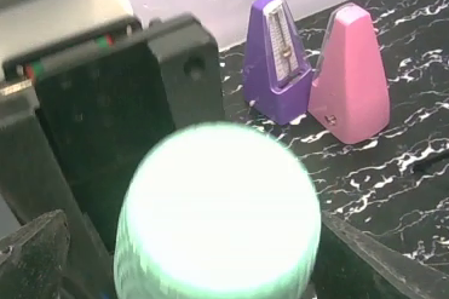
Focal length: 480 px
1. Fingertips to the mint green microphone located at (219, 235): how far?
around 0.067 metres
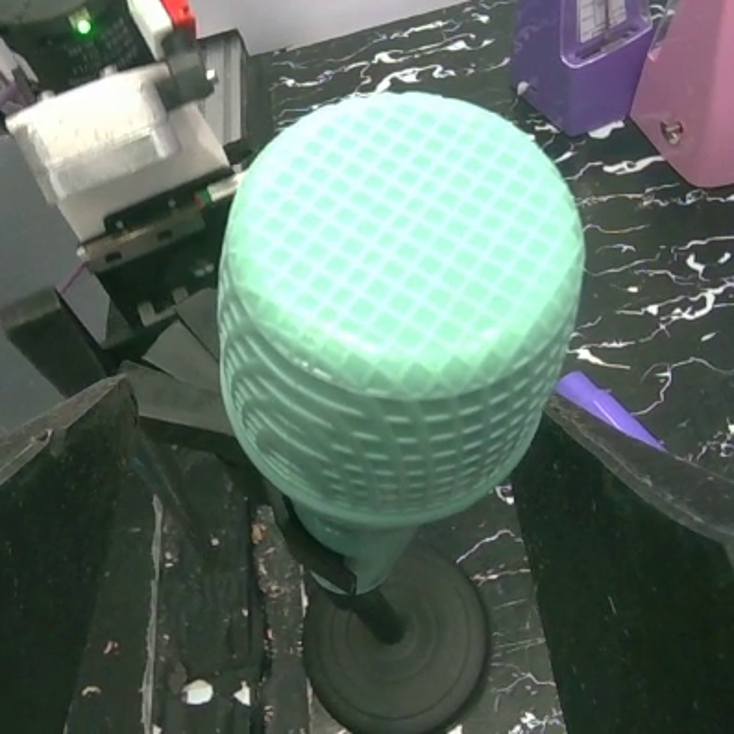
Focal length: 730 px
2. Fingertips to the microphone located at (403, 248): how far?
around 0.077 metres
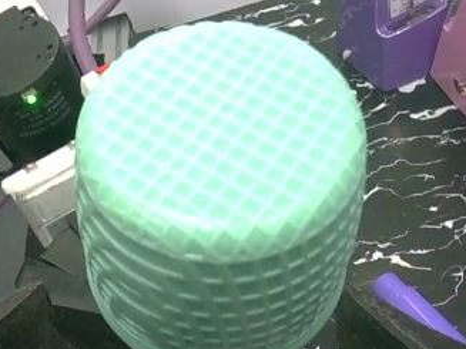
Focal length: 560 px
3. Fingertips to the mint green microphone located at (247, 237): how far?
around 0.066 metres
